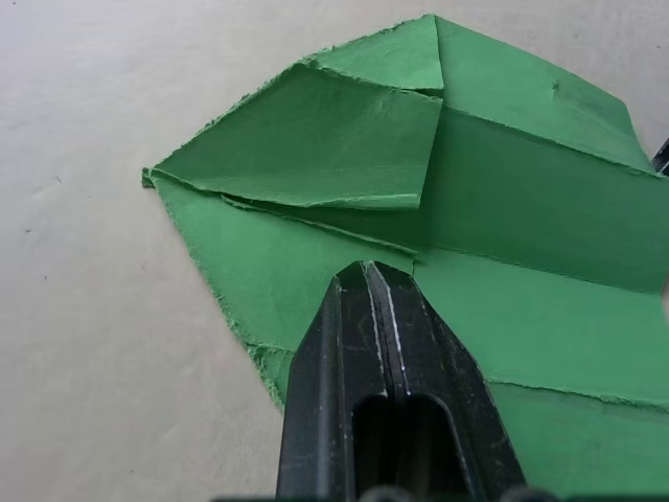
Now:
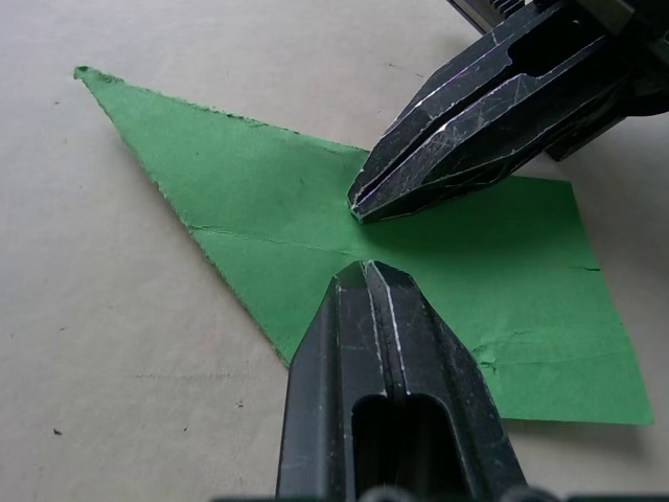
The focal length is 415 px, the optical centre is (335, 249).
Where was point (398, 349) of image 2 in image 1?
on the gripper
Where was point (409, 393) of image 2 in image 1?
on the gripper
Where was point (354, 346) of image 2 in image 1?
on the gripper
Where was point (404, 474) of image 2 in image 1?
on the gripper
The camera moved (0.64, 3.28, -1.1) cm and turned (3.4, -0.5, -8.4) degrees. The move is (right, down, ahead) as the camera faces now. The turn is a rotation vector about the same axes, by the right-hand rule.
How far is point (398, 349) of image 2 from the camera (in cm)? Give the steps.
Same point in image 1: it moves with the camera, so can't triangulate
Depth ≈ 6.2 cm
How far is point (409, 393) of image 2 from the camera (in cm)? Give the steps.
Same point in image 1: it moves with the camera, so can't triangulate
Depth ≈ 5.6 cm
